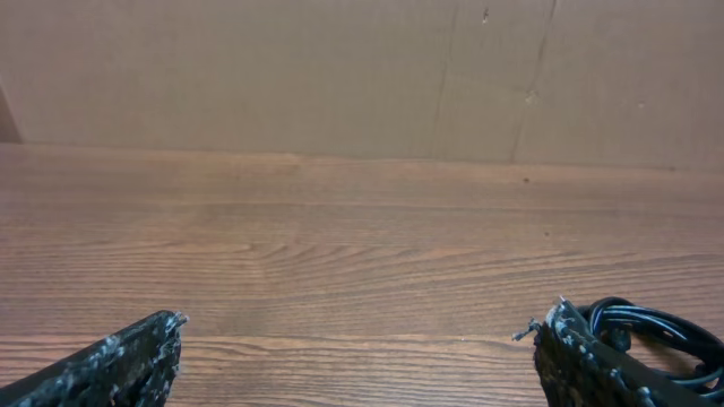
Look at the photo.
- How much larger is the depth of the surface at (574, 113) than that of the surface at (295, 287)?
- by 10.5 inches
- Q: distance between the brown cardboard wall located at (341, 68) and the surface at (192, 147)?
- My estimate is 10.8 inches.
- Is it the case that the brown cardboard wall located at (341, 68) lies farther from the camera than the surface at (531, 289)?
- Yes.
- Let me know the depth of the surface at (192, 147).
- I'd say 23.6 inches.
